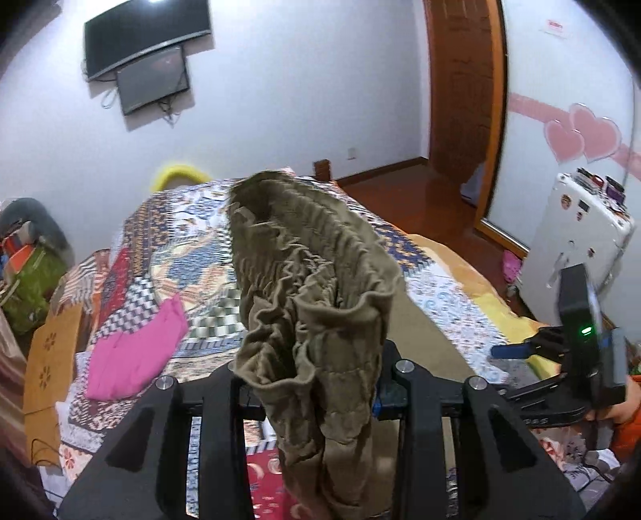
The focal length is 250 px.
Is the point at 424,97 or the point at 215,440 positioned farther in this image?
the point at 424,97

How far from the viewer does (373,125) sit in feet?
5.626

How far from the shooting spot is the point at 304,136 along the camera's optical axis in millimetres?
1507

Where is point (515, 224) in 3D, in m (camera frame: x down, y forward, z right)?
(-0.183, 1.023, 1.049)

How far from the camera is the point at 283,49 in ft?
3.525

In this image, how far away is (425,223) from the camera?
1.417 metres

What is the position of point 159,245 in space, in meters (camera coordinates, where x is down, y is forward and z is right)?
(-0.030, 0.507, -0.395)

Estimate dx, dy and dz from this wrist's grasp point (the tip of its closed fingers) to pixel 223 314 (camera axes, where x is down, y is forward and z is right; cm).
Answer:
(4.7, 19.6, -14.1)

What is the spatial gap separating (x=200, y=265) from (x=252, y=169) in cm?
121.1

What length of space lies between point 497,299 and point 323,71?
162.3 centimetres

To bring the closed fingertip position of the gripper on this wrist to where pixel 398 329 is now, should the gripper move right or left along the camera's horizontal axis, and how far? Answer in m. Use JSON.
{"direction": "right", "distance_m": 0.096}

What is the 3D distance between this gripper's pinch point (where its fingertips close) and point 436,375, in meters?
0.192

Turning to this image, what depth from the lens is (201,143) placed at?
1.186m

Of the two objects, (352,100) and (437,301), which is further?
(352,100)

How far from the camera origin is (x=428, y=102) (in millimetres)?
1732

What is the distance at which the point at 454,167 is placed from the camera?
1.840 m

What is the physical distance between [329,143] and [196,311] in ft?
5.176

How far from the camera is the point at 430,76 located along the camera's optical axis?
1539mm

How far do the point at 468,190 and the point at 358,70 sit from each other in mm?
1163

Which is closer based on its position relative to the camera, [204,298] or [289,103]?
[204,298]

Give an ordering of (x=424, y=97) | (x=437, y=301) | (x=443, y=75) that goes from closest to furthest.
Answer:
(x=437, y=301) → (x=443, y=75) → (x=424, y=97)

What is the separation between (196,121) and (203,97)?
0.487ft

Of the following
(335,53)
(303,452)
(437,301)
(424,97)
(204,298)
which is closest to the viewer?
(303,452)

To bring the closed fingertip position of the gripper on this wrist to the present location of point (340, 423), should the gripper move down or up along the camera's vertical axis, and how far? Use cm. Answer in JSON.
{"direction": "down", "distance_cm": 1.8}

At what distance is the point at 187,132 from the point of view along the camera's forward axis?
1.106m

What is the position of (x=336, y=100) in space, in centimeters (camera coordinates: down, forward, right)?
(-108.9, 145.1, 10.2)

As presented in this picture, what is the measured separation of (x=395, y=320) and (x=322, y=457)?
0.820 feet
